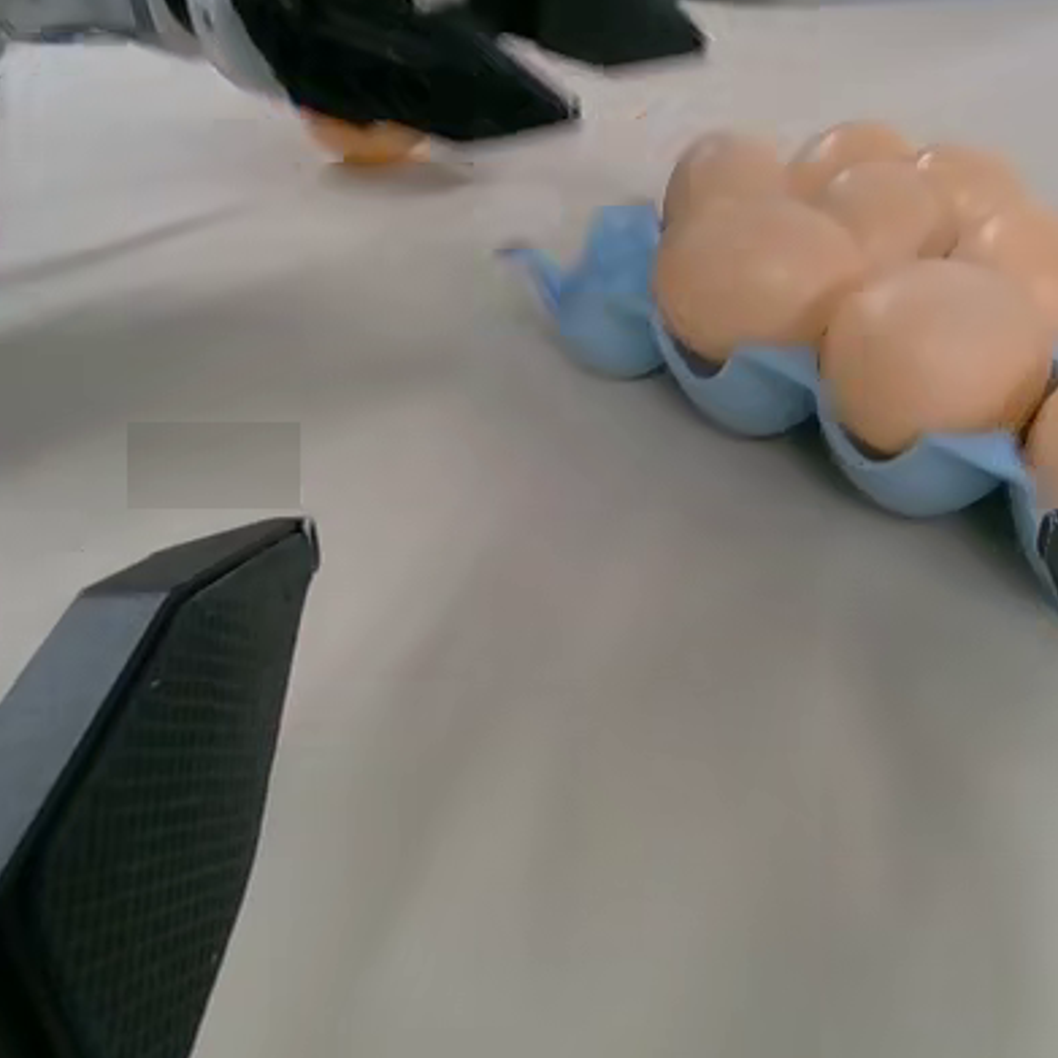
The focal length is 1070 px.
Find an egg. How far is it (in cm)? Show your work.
Position in the image: (937, 350)
Opposite edges: (824, 372), (1050, 331)
Size in pixels = √((1050 − 824)² + (372 − 331)²) = 230 px
Actual size ≈ 4.8 cm
Depth = focal length × actual size ÷ size in pixels = 1070 × 4.8 ÷ 230 = 22.3 cm
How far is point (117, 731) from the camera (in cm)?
6.4
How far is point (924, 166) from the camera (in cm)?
30.8
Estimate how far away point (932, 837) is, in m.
0.169
